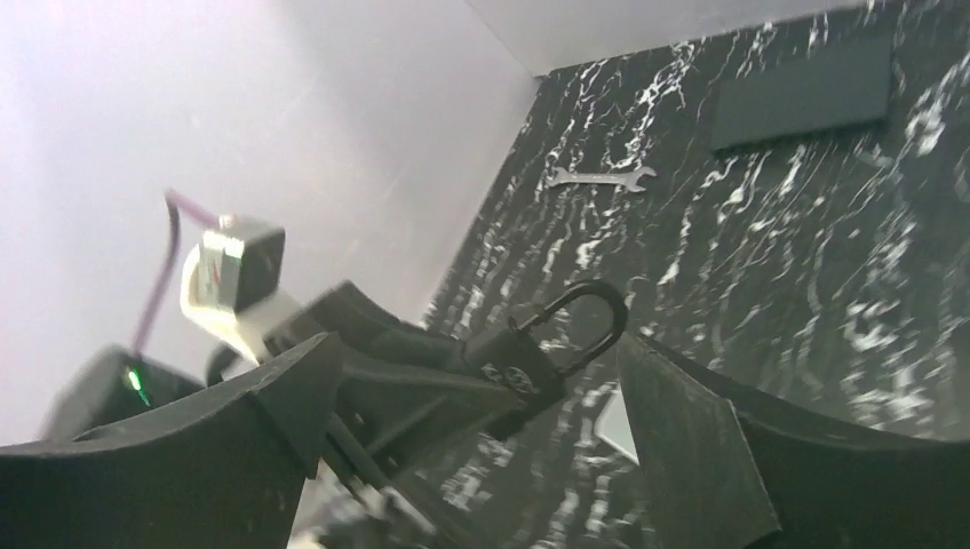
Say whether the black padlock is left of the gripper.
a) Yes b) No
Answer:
b)
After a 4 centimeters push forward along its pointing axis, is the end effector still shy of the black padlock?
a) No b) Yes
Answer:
b)
